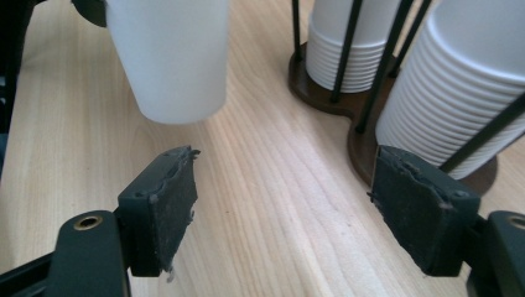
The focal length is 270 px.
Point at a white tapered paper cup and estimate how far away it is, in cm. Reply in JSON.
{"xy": [169, 32], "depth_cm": 12.3}
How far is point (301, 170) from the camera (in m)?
0.22
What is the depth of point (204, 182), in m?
0.22
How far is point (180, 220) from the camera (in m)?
0.08
